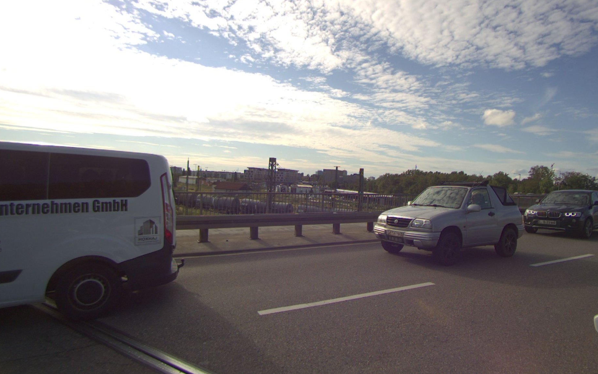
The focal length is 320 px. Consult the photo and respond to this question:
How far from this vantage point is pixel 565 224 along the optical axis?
11.1 metres

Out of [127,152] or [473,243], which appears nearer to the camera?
[127,152]

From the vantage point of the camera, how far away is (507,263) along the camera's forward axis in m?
6.54

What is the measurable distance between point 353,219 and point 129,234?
7050mm

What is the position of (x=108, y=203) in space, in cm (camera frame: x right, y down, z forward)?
(-222, 18, 372)

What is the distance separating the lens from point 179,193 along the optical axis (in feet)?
13.8

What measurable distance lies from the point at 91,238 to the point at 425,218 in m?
5.69

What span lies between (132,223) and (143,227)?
0.13 m

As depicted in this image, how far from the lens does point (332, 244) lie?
27.5ft

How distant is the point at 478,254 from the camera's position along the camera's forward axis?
24.3ft

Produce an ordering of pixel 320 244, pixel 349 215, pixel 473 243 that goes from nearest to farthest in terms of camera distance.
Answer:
pixel 473 243 < pixel 320 244 < pixel 349 215

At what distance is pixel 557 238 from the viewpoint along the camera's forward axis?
10.3 meters

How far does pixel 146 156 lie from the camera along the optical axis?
402 centimetres

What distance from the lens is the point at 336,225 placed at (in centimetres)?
978

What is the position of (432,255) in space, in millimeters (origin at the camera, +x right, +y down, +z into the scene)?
(3024, 1482, 7212)

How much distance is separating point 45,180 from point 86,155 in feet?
1.50

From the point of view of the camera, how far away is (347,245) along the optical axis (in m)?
8.28

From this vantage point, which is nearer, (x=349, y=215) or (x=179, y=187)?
(x=179, y=187)

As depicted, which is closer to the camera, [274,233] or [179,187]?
[179,187]

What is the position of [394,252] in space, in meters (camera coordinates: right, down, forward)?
(2.21, 1.45, 7.35)

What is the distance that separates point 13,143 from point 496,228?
28.4 feet

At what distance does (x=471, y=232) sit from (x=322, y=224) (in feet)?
16.2

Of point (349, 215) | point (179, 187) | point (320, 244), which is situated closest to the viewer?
point (179, 187)
